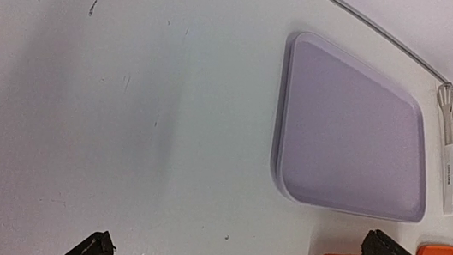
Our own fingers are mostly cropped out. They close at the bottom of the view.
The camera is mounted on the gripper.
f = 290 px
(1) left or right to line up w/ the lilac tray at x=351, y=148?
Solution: right
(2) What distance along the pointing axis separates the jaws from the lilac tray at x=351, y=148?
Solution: approximately 9.4 in
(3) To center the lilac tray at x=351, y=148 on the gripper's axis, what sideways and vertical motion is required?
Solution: right: 5.8 in; down: 4.7 in
